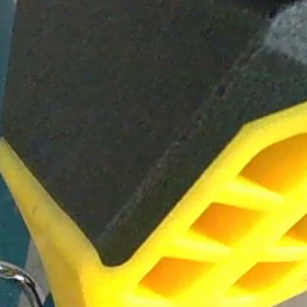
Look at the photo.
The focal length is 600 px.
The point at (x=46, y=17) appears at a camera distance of 3.3 inches.
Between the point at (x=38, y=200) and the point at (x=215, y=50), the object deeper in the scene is the point at (x=38, y=200).
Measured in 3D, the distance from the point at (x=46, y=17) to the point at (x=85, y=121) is 0.8 inches.
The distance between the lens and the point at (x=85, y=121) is 2.8 inches.
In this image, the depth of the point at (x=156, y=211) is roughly 2.6 inches.
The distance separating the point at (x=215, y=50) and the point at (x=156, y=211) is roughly 0.7 inches.
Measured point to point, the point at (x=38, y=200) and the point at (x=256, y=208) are 1.1 inches apart.
